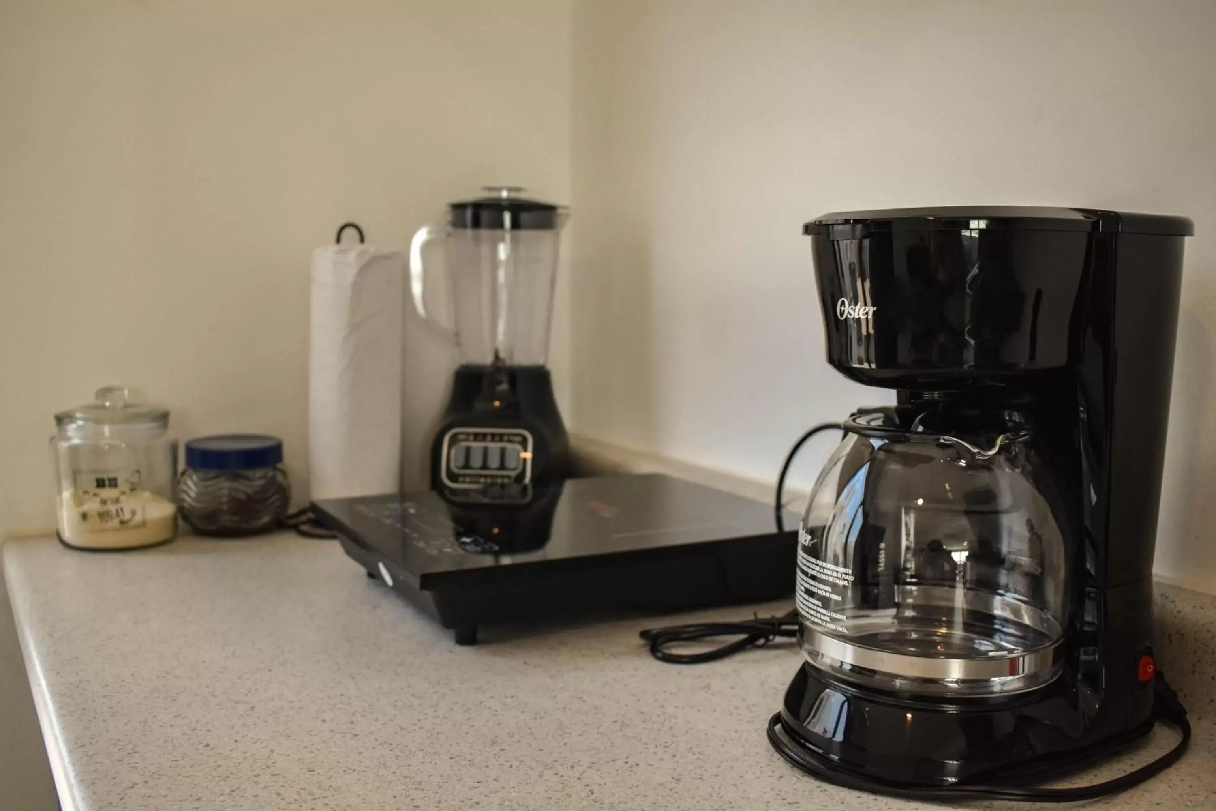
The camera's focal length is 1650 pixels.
Width across the glass coffee carafe near 933,561, please. Use centimetres. Answer: Roughly 15.8 centimeters.
From this vantage point, how far off is the coffee maker lid near 996,220, in centimetres? Answer: Roughly 86.5 centimeters from the viewpoint.
How long is it, the paper towel roll, in centimetres? Answer: Looks like 23.4 centimeters.
